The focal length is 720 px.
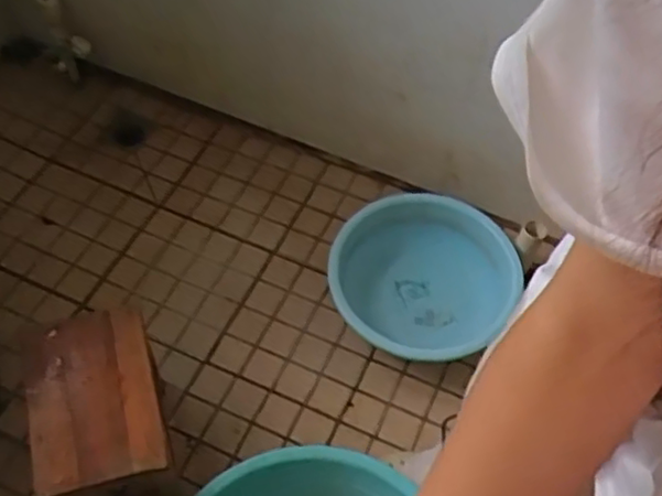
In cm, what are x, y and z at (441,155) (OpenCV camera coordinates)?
(25.0, -20.9, 164.3)

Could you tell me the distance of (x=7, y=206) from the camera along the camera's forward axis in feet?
5.455

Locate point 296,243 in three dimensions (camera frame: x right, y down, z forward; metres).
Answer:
(-0.074, -0.011, 1.570)

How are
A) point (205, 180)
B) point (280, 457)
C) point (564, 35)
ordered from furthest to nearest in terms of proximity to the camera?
point (205, 180)
point (280, 457)
point (564, 35)

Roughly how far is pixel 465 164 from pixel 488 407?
1.381m

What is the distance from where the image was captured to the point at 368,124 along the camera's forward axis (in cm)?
154.0

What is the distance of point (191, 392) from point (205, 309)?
0.199m

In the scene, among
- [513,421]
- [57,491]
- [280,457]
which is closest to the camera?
[513,421]

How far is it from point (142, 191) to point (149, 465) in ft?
2.719

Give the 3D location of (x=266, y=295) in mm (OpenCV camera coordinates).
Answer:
(-139, 102, 1543)

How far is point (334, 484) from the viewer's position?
118.7cm

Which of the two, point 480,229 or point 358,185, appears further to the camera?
point 358,185

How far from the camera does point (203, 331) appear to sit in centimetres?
151.0

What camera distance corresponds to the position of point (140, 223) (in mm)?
1702

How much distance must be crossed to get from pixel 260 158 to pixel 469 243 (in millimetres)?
580

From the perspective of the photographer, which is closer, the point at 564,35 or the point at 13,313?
the point at 564,35

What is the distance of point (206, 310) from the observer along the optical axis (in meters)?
1.541

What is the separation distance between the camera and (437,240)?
151.3 cm

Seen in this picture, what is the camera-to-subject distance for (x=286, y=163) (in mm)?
1757

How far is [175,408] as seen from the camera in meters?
1.385

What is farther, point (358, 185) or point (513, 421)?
point (358, 185)

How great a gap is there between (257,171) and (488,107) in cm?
58.4

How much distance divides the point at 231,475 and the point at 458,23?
2.975ft
